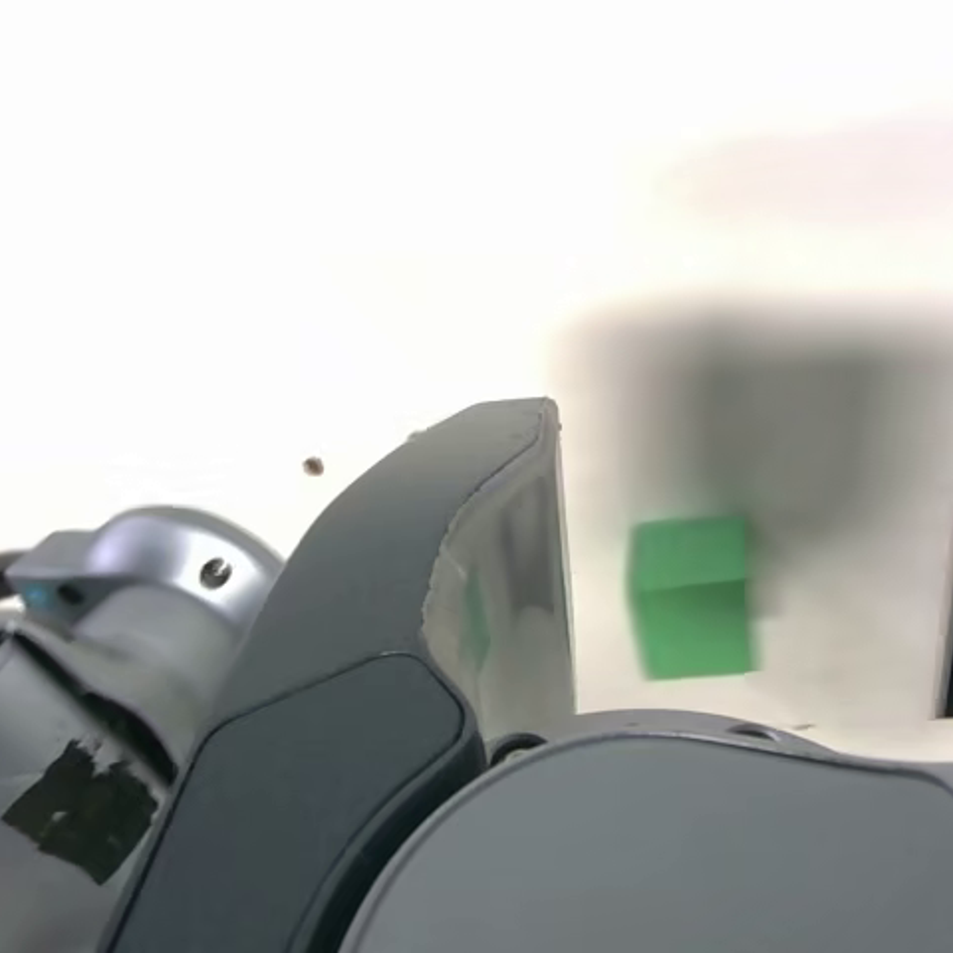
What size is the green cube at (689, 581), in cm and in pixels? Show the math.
Real size: about 5.3 cm
Endpoints: (686, 521), (694, 676)
Apparent size = sqrt((694 - 686)^2 + (676 - 521)^2) = 155 px
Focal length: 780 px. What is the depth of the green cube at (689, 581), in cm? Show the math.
Distance = focal length * real size / apparent size = 780 * 5.3 / 155 = 26.7 cm
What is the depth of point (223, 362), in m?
0.28
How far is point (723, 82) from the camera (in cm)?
20.9
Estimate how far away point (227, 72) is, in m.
0.23
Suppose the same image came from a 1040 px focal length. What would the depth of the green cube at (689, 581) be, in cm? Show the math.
Distance = focal length * real size / apparent size = 1040 * 5.3 / 155 = 35.6 cm
